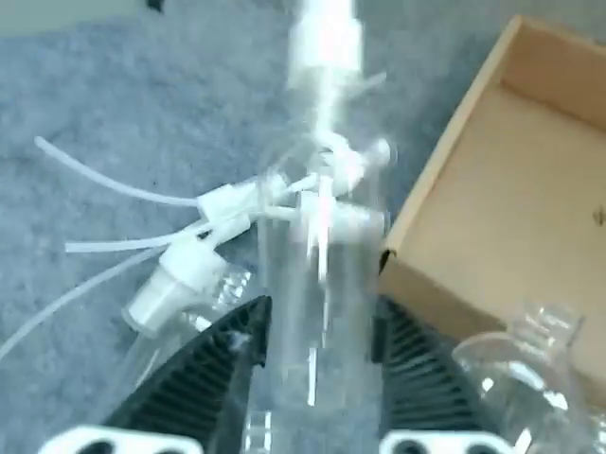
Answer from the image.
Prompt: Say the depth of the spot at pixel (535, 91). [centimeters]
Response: 23.5 centimeters.

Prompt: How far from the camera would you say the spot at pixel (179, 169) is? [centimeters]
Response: 21.1 centimeters.

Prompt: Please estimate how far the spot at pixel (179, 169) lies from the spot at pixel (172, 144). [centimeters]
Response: 1.6 centimeters.

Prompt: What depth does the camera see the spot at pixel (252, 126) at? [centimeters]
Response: 22.6 centimeters.

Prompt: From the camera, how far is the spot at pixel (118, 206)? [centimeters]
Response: 20.1 centimeters.

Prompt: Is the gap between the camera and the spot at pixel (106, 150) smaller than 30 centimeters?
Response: Yes.

